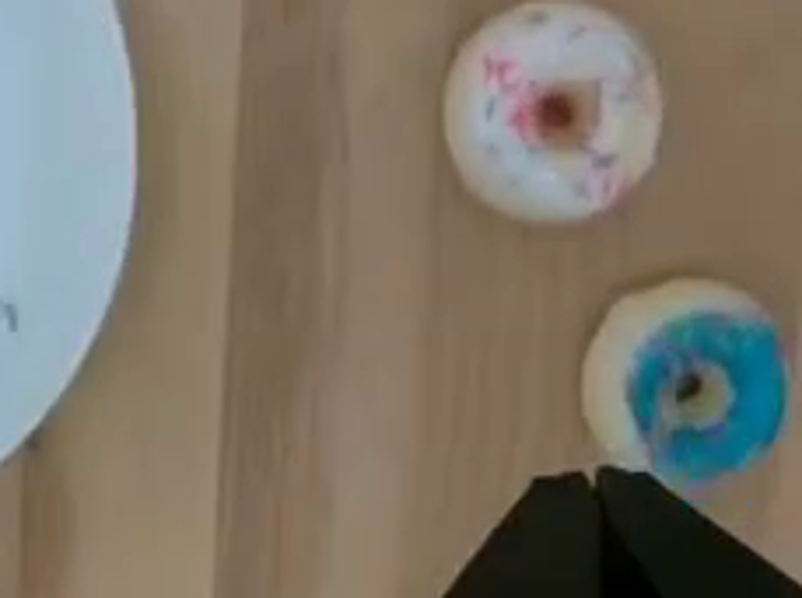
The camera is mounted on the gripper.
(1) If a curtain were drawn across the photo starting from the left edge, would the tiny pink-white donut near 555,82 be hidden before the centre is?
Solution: No.
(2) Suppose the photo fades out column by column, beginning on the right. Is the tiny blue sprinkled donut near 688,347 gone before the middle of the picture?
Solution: Yes.
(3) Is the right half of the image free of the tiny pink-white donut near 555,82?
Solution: No.
